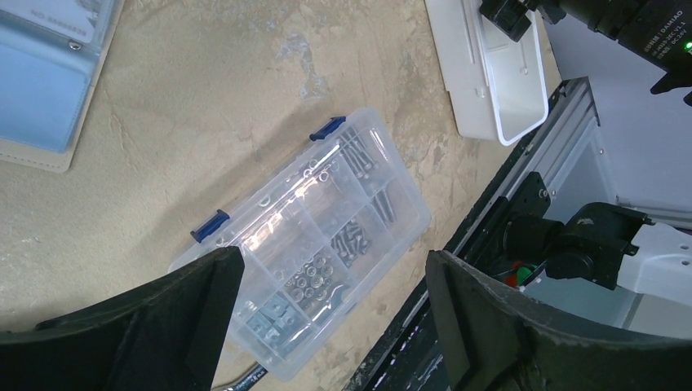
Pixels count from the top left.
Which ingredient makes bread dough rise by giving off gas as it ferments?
Yeast
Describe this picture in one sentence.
Two dark gripper fingers reach over a tan, mottled surface toward a clear compartment box of small metal parts, with a light blue item, a white container and robot equipment around it.
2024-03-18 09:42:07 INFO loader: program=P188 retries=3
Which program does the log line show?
The log line shows program P188.
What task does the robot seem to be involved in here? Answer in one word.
Sorting
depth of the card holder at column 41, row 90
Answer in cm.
approx. 20.3 centimeters
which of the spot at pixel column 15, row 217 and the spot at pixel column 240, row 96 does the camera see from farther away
the spot at pixel column 240, row 96
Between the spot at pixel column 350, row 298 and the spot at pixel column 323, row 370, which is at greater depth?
the spot at pixel column 323, row 370
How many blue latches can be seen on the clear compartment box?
Two latches
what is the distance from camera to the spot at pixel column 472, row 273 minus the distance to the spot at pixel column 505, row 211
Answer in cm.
approx. -36.8 centimeters
